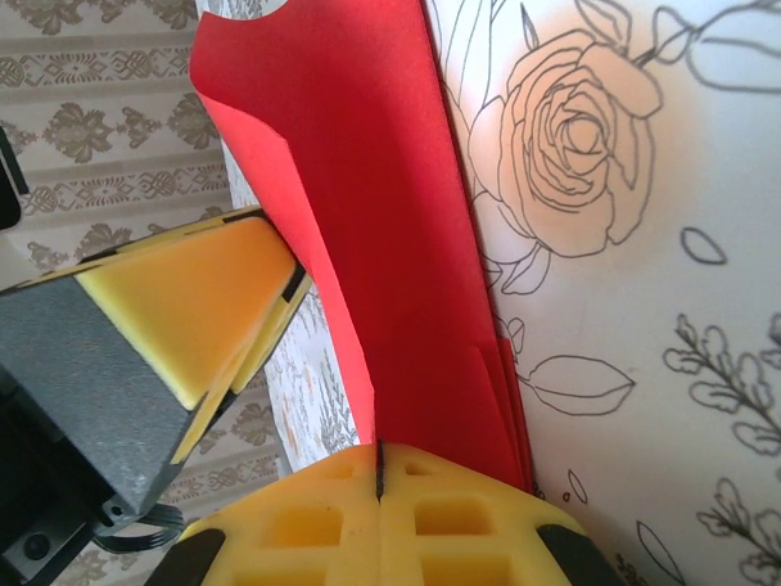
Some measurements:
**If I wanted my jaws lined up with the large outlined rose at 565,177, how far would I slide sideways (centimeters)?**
2.2 to the right

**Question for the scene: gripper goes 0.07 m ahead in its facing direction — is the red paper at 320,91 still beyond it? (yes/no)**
no

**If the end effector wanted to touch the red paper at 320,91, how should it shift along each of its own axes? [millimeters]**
11 to the left, then 63 up, then 31 forward

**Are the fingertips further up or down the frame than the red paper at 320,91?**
down

